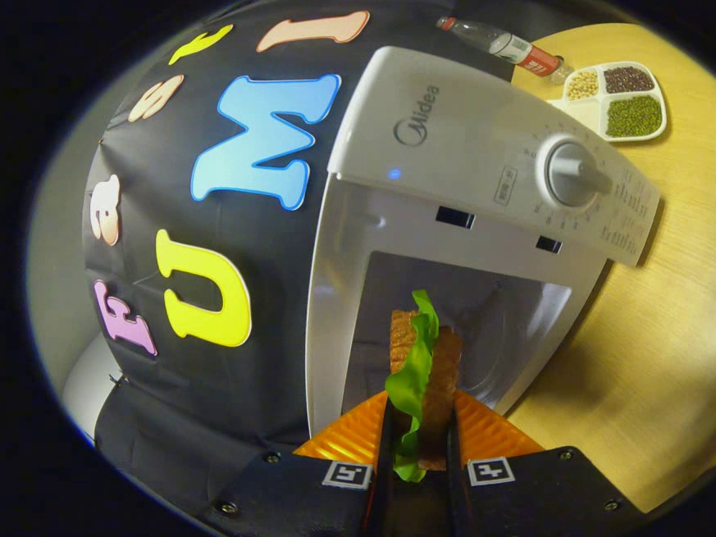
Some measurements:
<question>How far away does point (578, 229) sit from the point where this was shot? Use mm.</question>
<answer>around 111 millimetres</answer>
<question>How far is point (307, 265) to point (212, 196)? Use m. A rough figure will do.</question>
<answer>around 0.29 metres</answer>
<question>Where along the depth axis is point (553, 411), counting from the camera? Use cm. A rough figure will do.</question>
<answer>around 19 centimetres</answer>
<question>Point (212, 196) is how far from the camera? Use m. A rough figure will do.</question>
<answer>around 0.51 metres</answer>
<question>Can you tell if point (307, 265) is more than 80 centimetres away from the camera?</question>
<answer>nope</answer>
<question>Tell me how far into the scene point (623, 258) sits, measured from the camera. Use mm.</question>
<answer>around 122 millimetres</answer>
